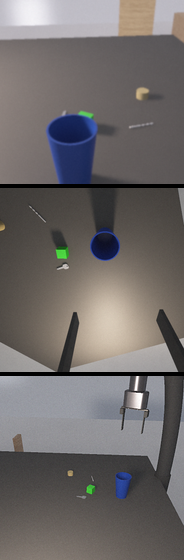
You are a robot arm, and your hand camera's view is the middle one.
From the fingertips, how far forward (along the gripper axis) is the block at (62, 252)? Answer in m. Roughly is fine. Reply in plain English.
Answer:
Counting only the direction the gripper points, the block at (62, 252) is ahead of the jaw tips by 0.30 metres.
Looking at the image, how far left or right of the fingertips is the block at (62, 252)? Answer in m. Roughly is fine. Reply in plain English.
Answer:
Measured left/right from the fingertips, the block at (62, 252) sits 0.15 metres to the left.
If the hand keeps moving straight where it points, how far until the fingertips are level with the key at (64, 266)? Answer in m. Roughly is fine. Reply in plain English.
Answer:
Along where the gripper points, the separation between its tips and the key at (64, 266) is 0.33 metres.
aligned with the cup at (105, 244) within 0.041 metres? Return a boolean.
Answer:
True
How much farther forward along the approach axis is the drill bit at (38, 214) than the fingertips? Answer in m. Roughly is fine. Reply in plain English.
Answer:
The remaining forward travel before the fingers are even with the drill bit at (38, 214) is 0.33 metres.
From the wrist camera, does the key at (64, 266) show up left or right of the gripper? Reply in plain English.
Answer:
The key at (64, 266) lies to the gripper's left.
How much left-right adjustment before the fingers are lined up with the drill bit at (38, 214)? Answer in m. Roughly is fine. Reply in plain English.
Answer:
The side-to-side move that centers the gripper on the drill bit at (38, 214) is 0.21 metres to the left.
